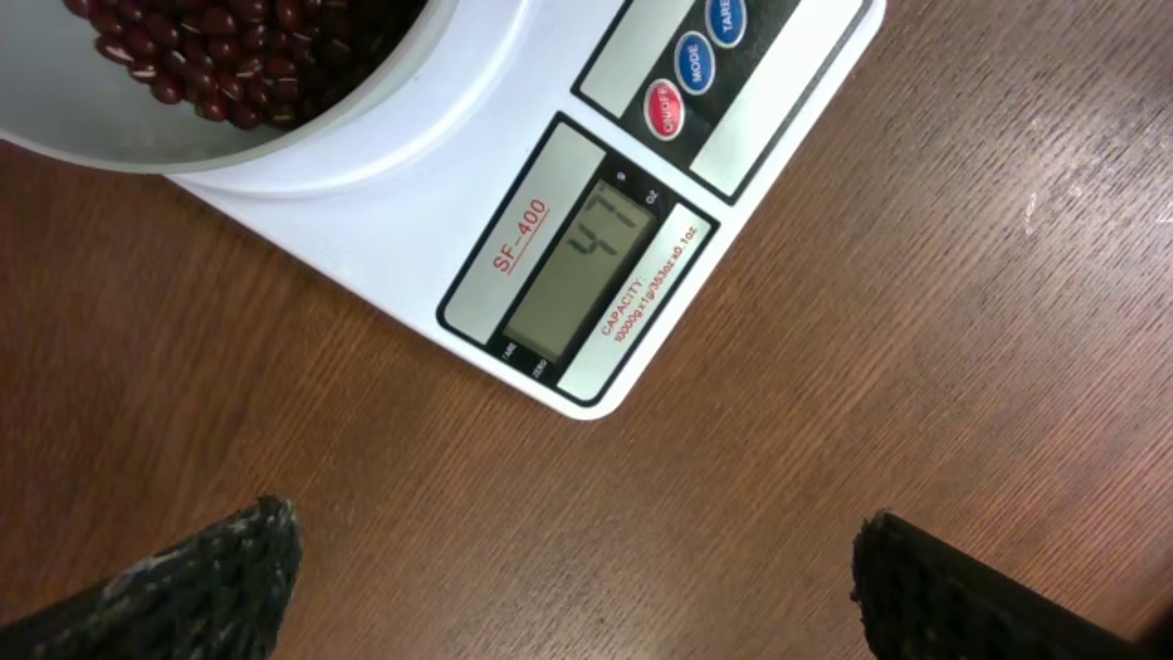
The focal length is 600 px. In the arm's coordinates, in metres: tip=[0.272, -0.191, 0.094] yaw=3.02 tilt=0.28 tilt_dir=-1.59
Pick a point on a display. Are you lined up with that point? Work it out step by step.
Display: at (613, 222)
Where the gripper would land: (593, 391)
Gap right in the picture ≈ 0.006 m
Gap up in the picture ≈ 0.050 m
Picture right, in the arm's axes = (cos(yaw), sin(yaw)) = (cos(3.02), sin(3.02)) = (-0.993, 0.121)
Picture up, in the arm's axes = (-sin(yaw), cos(yaw)) = (-0.121, -0.993)
Move = gap right × picture right + gap up × picture up = 0.006 × (-0.993, 0.121) + 0.050 × (-0.121, -0.993) = (-0.012, -0.049) m
New position = tip + move = (0.272, -0.191) + (-0.012, -0.049) = (0.260, -0.240) m
Length of the move = √((-0.012)² + (-0.049)²) = 0.050 m
Lined up (within 0.02 m)? 0.050 ≥ 0.02, so no
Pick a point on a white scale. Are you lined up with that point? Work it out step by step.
White scale: at (532, 198)
Where the gripper would land: (593, 391)
Gap right in the picture ≈ -0.017 m
Gap up in the picture ≈ 0.056 m
Picture right, in the arm's axes = (cos(yaw), sin(yaw)) = (cos(3.02), sin(3.02)) = (-0.993, 0.121)
Picture up, in the arm's axes = (-sin(yaw), cos(yaw)) = (-0.121, -0.993)
Move = gap right × picture right + gap up × picture up = -0.017 × (-0.993, 0.121) + 0.056 × (-0.121, -0.993) = (0.010, -0.058) m
New position = tip + move = (0.272, -0.191) + (0.010, -0.058) = (0.282, -0.249) m
Length of the move = √(0.010² + (-0.058)²) = 0.059 m
Lined up (within 0.02 m)? 0.059 ≥ 0.02, so no
